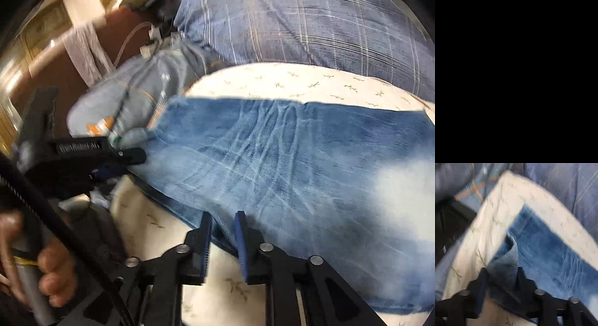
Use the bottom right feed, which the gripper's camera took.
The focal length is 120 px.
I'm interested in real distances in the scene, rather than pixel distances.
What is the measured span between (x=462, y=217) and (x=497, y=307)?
12.2 centimetres

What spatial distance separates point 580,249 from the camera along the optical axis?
28.8cm

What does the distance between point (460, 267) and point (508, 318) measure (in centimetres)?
8.0

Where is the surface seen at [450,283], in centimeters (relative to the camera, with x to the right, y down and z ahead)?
(-6.6, 4.1, 10.0)

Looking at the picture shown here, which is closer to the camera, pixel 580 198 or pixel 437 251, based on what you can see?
pixel 437 251

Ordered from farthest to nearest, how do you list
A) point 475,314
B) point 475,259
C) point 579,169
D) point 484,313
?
point 579,169, point 475,259, point 484,313, point 475,314

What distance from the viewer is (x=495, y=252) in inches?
5.49

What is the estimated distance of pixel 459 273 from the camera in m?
0.111

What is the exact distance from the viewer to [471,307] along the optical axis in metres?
0.062

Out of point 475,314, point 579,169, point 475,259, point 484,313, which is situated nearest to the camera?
point 475,314

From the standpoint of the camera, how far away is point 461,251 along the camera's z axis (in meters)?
0.122

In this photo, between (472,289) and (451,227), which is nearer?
(472,289)

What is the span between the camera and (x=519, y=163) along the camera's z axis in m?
0.356

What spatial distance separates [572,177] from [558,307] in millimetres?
438

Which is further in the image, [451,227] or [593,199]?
[593,199]

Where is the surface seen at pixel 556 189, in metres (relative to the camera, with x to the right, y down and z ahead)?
(0.153, -0.200, 0.378)

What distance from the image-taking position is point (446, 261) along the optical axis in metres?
0.108

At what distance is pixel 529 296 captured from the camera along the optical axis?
7.6 centimetres

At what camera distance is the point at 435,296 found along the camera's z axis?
8.6 centimetres

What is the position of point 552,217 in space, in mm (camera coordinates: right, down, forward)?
(91, -66, 276)

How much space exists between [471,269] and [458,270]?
15 millimetres

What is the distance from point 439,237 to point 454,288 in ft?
0.200

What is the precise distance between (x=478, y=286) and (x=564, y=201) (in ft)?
1.385
